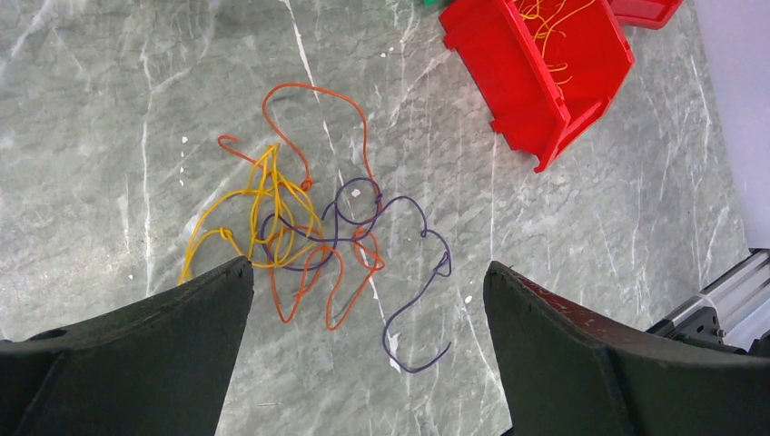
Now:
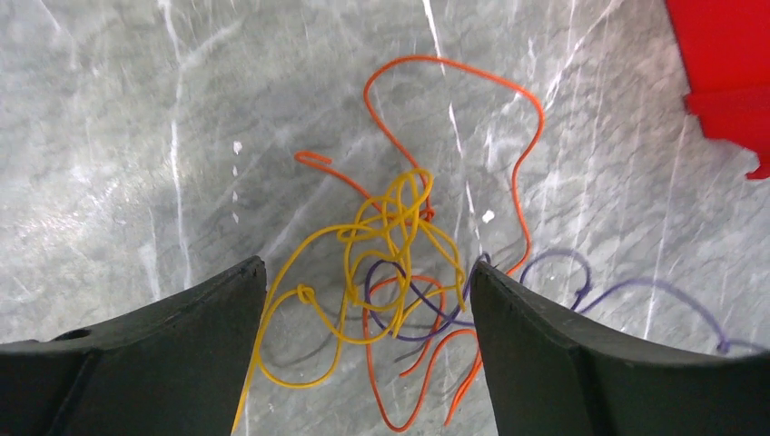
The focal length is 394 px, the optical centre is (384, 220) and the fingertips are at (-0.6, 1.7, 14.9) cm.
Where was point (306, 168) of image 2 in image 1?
[229, 155]
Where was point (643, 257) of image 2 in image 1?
[479, 229]
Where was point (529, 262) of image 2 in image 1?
[389, 226]
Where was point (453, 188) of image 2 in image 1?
[329, 173]
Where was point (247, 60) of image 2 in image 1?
[192, 90]
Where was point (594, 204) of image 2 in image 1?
[434, 190]
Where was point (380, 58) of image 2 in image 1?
[274, 91]
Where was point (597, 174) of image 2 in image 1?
[434, 170]
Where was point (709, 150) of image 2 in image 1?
[517, 158]
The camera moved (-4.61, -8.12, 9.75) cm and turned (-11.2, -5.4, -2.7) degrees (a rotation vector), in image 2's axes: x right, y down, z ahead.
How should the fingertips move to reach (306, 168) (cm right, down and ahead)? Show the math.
In image 1: (229, 155)
Lens distortion: small
Without the rotation = (229, 155) rotated by (11.2, 5.4, 2.7) degrees = (269, 69)
Parallax in y = 69 - 168 = -99 px
Pixels from centre = 69 - 220 = -151 px
Depth = (focal length * move down - pixels from centre * move ahead) / parallax = (394 * (-8.12) - (-151) * 9.75) / (-99) = (-3199.28 - (-1472.25)) / (-99) = -1727.03 / (-99) = 17.4 cm
Right of the camera = (x - centre x) * depth / focal length = (306 - 384) * 17.4 / 394 = -3.4 cm
Down from the camera = (y - centre y) * depth / focal length = (168 - 220) * 17.4 / 394 = -2.3 cm
From the fingertips = (right, down, depth) - fingertips = (-3.4, -2.3, 17.4) - (-0.6, 1.7, 14.9) = (-2.8, -4.0, 2.5) cm
Between the fingers? no
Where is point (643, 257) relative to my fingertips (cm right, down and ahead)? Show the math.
In image 1: (479, 229)
Lens distortion: small
Without the rotation = (479, 229) rotated by (11.2, 5.4, 2.7) degrees = (522, 156)
Parallax in x = 522 - 643 = -121 px
Pixels from centre = 522 - 384 = 138 px
Depth = (focal length * move right - pixels from centre * move ahead) / parallax = (394 * (-4.61) - 138 * 9.75) / (-121) = (-1816.34 - 1345.5) / (-121) = -3161.84 / (-121) = 26.1 cm
Right of the camera ≈ 17.4 cm
Down from the camera ≈ 2.5 cm
From the fingertips = (right, down, depth) - fingertips = (17.4, 2.5, 26.1) - (-0.6, 1.7, 14.9) = (18.0, 0.8, 11.2) cm
Between the fingers? no
